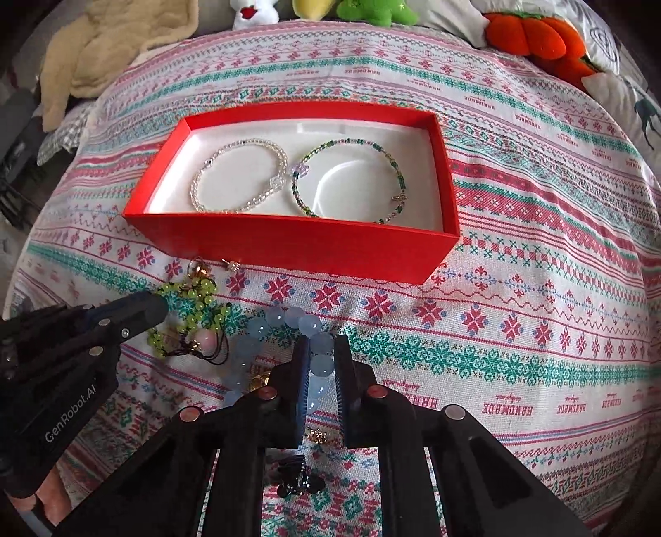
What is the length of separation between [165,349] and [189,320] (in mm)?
27

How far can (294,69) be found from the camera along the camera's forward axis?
0.24m

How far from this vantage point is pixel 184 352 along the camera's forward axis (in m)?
0.14

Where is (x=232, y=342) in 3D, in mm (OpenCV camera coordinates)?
(-53, 37, 138)

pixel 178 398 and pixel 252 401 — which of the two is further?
pixel 178 398

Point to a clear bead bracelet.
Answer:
[239,177]

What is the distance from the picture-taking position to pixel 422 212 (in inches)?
4.72

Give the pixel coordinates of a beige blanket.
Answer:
(108,45)

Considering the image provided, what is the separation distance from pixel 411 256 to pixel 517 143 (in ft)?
0.76

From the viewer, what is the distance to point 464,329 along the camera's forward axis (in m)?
0.13

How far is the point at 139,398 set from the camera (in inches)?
4.95

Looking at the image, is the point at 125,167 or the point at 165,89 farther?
the point at 165,89

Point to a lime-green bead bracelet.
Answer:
(208,286)

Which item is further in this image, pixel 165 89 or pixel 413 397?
pixel 165 89

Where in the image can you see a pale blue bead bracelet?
[288, 322]

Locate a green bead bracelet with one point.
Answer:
(351, 181)

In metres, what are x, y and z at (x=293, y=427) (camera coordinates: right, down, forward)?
(-0.009, 0.043, 0.065)

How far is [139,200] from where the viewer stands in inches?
4.89

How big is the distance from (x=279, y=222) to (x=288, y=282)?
0.05 metres

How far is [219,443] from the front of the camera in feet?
0.20

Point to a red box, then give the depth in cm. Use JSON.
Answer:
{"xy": [288, 247], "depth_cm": 12.5}

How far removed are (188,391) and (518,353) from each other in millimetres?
201

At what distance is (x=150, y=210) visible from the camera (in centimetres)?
13.2
